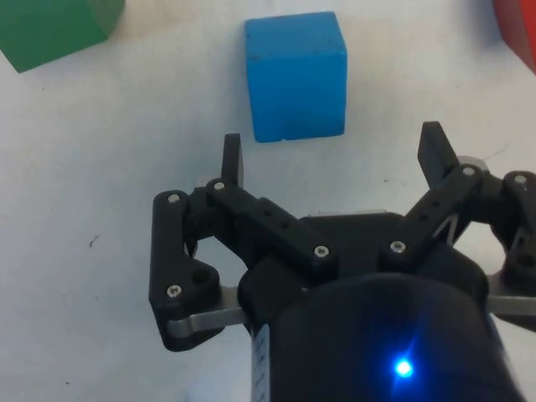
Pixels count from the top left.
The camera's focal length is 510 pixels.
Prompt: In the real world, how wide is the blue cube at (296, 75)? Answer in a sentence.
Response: Edge to edge, the blue cube at (296, 75) spans 5.0 cm.

